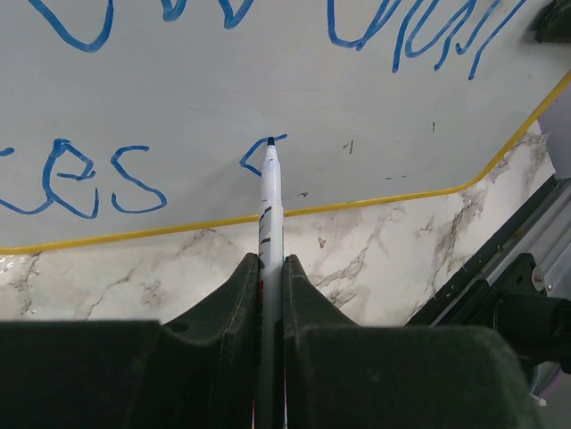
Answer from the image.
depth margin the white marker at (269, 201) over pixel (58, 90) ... 0.033 m
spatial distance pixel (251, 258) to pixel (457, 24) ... 0.120 m
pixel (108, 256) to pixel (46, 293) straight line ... 0.035 m
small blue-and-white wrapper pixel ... not in this picture
